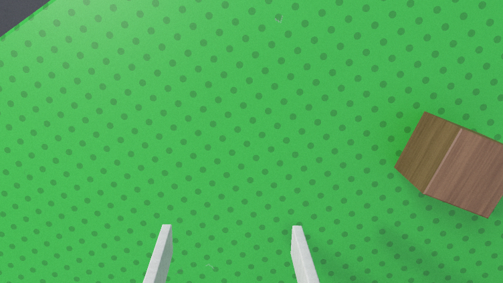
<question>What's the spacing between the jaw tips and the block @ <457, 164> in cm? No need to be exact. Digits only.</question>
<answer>10</answer>
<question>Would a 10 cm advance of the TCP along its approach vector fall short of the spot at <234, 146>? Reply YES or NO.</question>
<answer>NO.</answer>
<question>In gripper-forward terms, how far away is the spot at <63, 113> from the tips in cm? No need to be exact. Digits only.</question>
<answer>7</answer>
